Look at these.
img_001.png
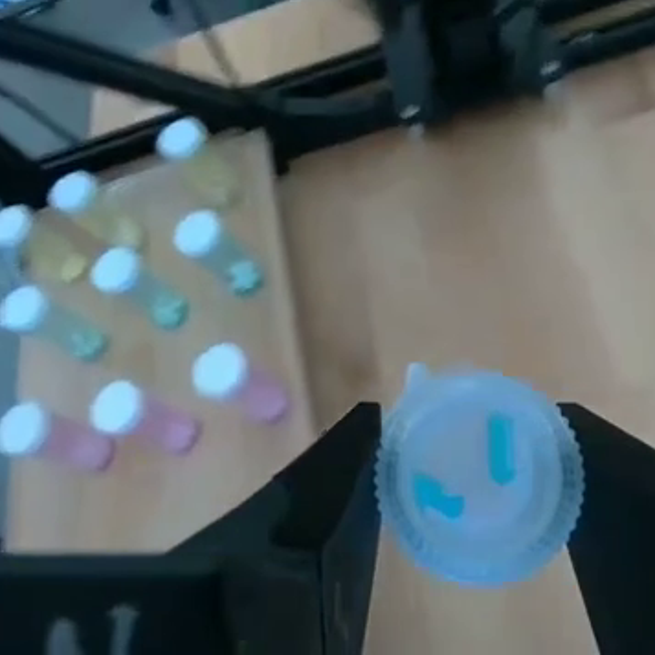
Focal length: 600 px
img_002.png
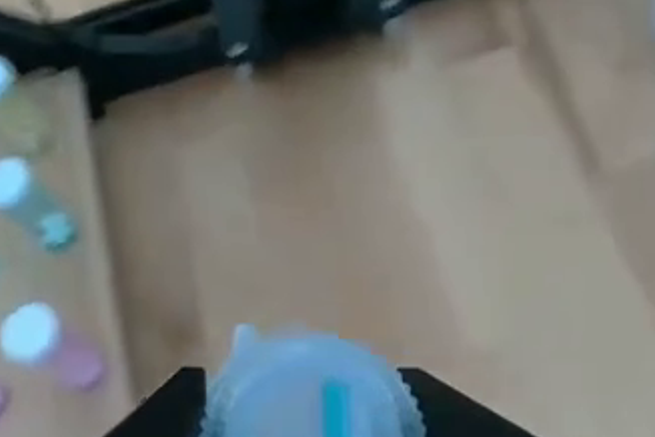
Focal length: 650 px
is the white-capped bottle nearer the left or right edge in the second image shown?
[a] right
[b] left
b
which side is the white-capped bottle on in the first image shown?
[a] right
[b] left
b
